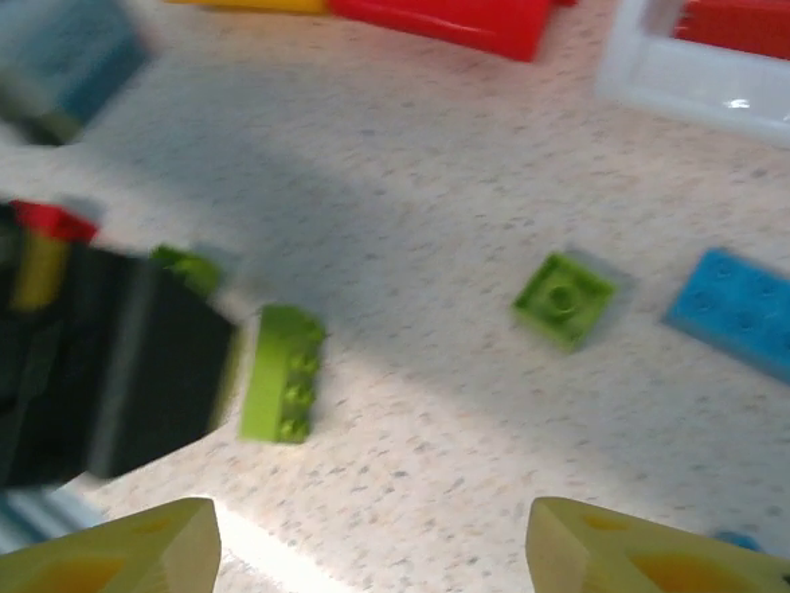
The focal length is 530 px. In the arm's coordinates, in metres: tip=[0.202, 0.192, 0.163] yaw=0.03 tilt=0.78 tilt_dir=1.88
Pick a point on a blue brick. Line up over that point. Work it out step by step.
Blue brick: pixel (734, 305)
Where the gripper would land: (464, 497)
Error right in the image ≈ 0.113 m
Error up in the image ≈ 0.072 m
Image right, in the arm's axes = (cos(yaw), sin(yaw)) = (cos(0.03), sin(0.03)) = (1.000, 0.030)
Image up, in the arm's axes = (-sin(yaw), cos(yaw)) = (-0.030, 1.000)
Move = error right * image right + error up * image up = 0.113 * (1.000, 0.030) + 0.072 * (-0.030, 1.000) = (0.111, 0.075) m
New position = tip + move = (0.202, 0.192) + (0.111, 0.075) = (0.313, 0.267) m
Length of the move = sqrt(0.111^2 + 0.075^2) = 0.134 m
Lined up to begin with (within 0.02 m)? 0.134 >= 0.02, so no
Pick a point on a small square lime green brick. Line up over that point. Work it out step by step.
Small square lime green brick: pixel (564, 299)
Where the gripper would land: (464, 497)
Error right in the image ≈ 0.050 m
Error up in the image ≈ 0.082 m
Image right, in the arm's axes = (cos(yaw), sin(yaw)) = (cos(0.03), sin(0.03)) = (1.000, 0.030)
Image up, in the arm's axes = (-sin(yaw), cos(yaw)) = (-0.030, 1.000)
Move = error right * image right + error up * image up = 0.050 * (1.000, 0.030) + 0.082 * (-0.030, 1.000) = (0.048, 0.084) m
New position = tip + move = (0.202, 0.192) + (0.048, 0.084) = (0.250, 0.276) m
Length of the move = sqrt(0.048^2 + 0.084^2) = 0.097 m
Lined up to begin with (within 0.02 m)? 0.097 >= 0.02, so no
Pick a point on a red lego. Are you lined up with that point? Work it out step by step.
Red lego: pixel (504, 27)
Where the gripper would land: (464, 497)
Error right in the image ≈ 0.037 m
Error up in the image ≈ 0.212 m
Image right, in the arm's axes = (cos(yaw), sin(yaw)) = (cos(0.03), sin(0.03)) = (1.000, 0.030)
Image up, in the arm's axes = (-sin(yaw), cos(yaw)) = (-0.030, 1.000)
Move = error right * image right + error up * image up = 0.037 * (1.000, 0.030) + 0.212 * (-0.030, 1.000) = (0.031, 0.213) m
New position = tip + move = (0.202, 0.192) + (0.031, 0.213) = (0.233, 0.405) m
Length of the move = sqrt(0.031^2 + 0.213^2) = 0.215 m
Lined up (within 0.02 m)? 0.215 >= 0.02, so no
